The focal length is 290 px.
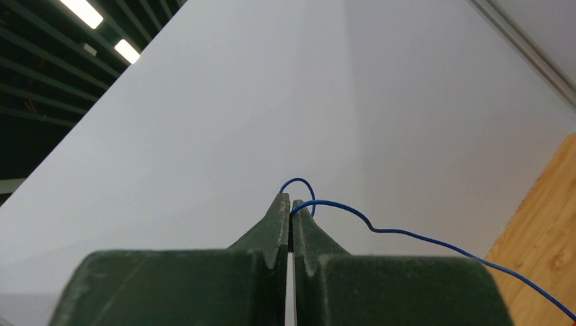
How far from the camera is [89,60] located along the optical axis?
2.273m

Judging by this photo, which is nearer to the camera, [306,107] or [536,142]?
[306,107]

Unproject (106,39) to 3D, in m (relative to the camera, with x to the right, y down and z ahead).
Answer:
(-1.458, -0.988, 2.270)

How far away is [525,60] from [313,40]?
565 millimetres

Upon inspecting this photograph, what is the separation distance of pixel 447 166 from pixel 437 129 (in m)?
0.096

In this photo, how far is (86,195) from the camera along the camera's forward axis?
0.586 metres

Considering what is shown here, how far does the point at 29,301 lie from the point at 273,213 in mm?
727

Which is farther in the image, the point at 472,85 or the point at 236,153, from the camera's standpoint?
the point at 472,85

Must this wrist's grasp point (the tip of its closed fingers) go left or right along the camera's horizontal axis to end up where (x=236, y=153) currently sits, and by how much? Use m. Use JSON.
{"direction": "left", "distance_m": 0.122}

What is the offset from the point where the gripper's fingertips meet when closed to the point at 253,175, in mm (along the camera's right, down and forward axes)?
(-87, 2, 495)

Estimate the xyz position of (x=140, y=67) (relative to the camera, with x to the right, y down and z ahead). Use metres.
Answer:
(-0.314, -0.203, 0.601)

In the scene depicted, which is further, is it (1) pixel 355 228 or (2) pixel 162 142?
(1) pixel 355 228

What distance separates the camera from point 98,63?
2363mm

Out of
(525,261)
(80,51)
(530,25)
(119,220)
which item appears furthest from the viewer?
(80,51)

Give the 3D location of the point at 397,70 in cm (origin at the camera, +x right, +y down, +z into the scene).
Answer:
(24.9, -22.8, 69.5)

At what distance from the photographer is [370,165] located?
27.13 inches

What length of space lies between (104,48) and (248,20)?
7.495 ft

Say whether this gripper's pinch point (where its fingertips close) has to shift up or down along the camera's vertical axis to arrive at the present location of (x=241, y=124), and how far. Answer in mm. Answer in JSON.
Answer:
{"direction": "up", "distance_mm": 108}

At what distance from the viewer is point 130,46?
2.540m

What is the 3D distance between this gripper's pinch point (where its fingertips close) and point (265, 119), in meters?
0.515

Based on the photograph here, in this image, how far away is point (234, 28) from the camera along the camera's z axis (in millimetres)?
629

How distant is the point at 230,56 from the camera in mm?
630

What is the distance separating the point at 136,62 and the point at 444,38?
0.710 m

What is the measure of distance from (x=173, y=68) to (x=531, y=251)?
2.904 ft

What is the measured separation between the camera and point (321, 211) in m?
0.674

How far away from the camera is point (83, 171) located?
1.921 feet

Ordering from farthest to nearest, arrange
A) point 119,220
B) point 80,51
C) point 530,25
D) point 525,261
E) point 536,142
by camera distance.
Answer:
point 80,51 > point 536,142 > point 530,25 > point 525,261 > point 119,220
